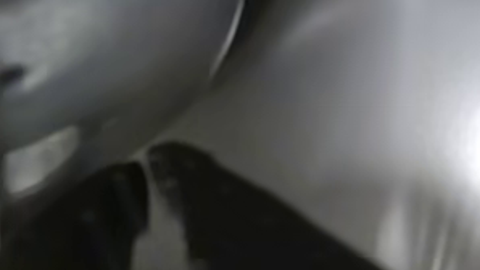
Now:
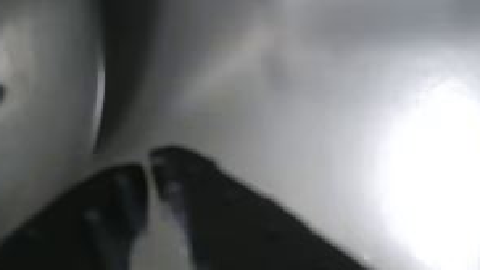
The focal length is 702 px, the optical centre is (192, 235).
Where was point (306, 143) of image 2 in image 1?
[405, 71]
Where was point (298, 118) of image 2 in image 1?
[400, 49]
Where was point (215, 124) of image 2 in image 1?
[326, 53]
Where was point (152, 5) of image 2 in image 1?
out of view
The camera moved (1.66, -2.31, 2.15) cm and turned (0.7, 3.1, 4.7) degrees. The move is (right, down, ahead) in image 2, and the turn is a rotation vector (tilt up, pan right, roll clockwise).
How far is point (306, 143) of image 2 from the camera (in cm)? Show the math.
Match in image 1: (405, 71)
Lens distortion: too large to triangulate
Estimated depth ≈ 14.3 cm
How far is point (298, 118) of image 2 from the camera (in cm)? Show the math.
Match in image 1: (400, 49)
Lens distortion: too large to triangulate
Estimated depth ≈ 14.1 cm
